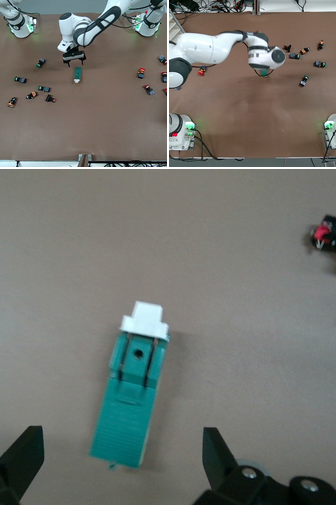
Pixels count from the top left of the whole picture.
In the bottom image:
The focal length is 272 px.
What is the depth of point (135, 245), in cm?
29.5
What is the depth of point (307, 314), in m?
0.270
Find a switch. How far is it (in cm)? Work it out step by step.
Location: (131, 393)
Edge pixels: (107, 380), (156, 391)
Size in pixels = √((156 − 107)² + (391 − 380)²) = 50 px
Physical size ≈ 4.3 cm
Distance from the camera = focal length × physical size ÷ size in pixels = 272 × 4.3 ÷ 50 = 23.4 cm
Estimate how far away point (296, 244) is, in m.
0.287
